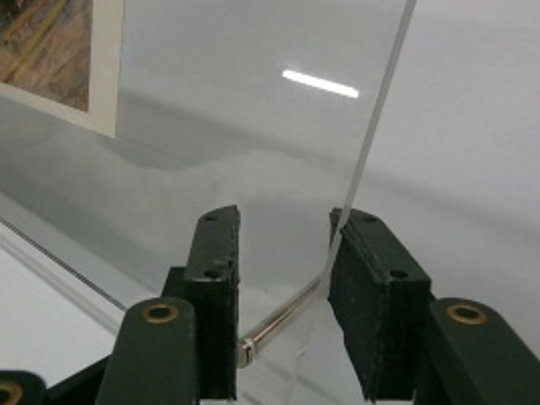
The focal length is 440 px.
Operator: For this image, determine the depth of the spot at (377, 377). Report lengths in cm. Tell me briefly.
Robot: The depth of the spot at (377, 377) is 7.9 centimeters.
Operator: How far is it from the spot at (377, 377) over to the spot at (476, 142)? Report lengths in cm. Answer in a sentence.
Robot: The actual distance between the spot at (377, 377) and the spot at (476, 142) is close to 14.9 centimeters.
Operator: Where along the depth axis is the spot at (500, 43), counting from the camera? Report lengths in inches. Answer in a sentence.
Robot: Seen from the camera, the spot at (500, 43) lies at a depth of 9.4 inches.
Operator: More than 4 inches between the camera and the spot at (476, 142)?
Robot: yes
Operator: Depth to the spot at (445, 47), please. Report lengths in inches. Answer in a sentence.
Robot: Along the camera's viewing axis, the spot at (445, 47) is 9.6 inches out.
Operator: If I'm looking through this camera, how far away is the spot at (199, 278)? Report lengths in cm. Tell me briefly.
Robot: The spot at (199, 278) sits 7.7 centimeters from the camera.
